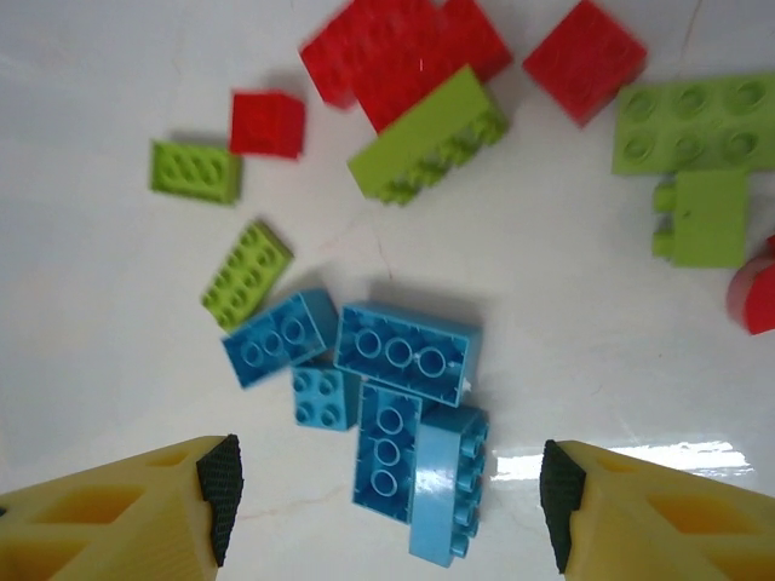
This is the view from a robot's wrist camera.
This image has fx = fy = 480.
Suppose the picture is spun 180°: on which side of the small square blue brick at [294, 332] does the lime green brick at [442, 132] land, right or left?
Left
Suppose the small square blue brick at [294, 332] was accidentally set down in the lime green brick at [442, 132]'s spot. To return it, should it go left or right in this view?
Left
